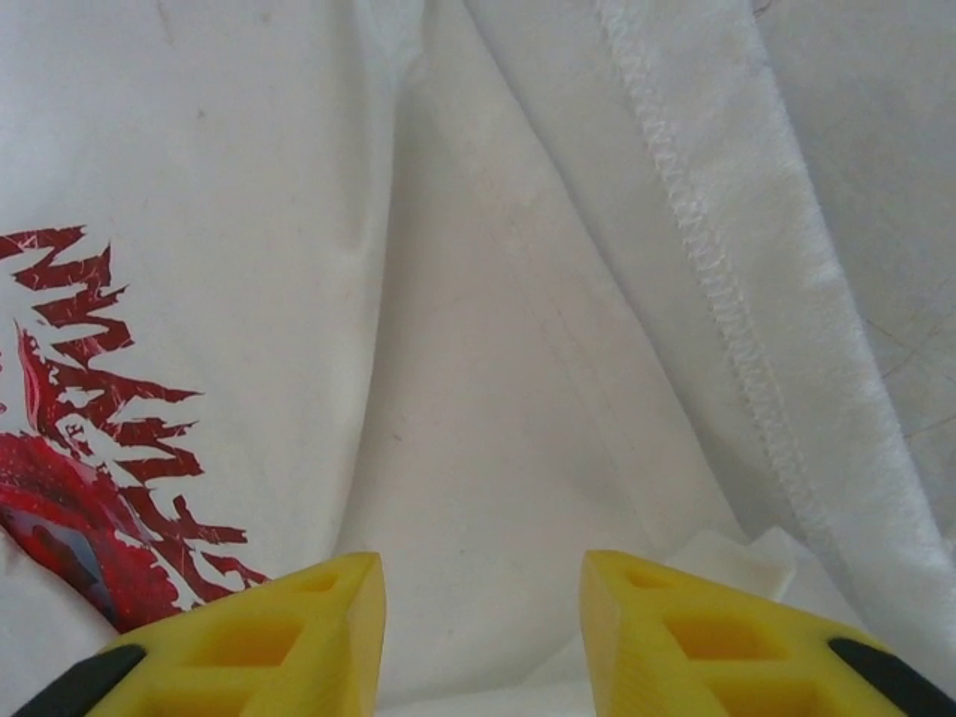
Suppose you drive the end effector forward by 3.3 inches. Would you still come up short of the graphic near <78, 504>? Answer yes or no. Yes.
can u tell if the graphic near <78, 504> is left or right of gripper For the graphic near <78, 504>, it's left.
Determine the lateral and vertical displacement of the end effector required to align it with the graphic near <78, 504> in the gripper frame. Shift 6.6 inches to the left and 3.6 inches down.
